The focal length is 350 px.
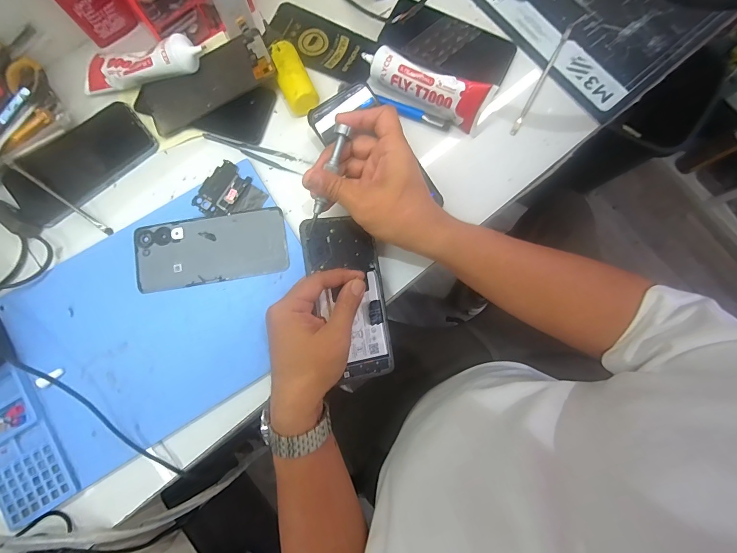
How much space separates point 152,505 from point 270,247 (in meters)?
0.360

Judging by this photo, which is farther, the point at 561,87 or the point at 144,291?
the point at 561,87

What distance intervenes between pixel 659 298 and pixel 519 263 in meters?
0.133

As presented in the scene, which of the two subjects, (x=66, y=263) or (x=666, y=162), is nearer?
(x=66, y=263)

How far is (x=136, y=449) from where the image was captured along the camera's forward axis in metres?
0.342

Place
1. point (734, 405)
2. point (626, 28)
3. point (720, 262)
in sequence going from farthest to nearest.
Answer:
point (720, 262)
point (626, 28)
point (734, 405)

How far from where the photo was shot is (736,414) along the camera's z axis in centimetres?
21.7

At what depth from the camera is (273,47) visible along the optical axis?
0.397 meters

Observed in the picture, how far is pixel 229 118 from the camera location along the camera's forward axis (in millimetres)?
410

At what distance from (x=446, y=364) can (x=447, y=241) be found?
276mm

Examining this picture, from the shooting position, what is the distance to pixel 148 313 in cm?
36.8

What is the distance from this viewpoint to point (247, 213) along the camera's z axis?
387 millimetres

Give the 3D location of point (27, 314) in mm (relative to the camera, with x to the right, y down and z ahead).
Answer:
(-357, 40, 366)

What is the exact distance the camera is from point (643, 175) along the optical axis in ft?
4.031

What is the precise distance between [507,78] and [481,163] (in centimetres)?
12.3

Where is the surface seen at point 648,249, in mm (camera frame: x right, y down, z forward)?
(943, -92, 1177)

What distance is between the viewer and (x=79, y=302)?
37.0 cm

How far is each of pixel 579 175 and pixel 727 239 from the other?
95.9cm

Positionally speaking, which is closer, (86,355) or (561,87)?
(86,355)

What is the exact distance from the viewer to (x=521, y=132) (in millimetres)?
412

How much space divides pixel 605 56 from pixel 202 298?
0.559 meters

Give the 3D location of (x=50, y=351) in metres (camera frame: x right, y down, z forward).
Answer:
(-0.324, 0.077, 0.356)

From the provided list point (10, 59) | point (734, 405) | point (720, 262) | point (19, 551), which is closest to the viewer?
point (734, 405)
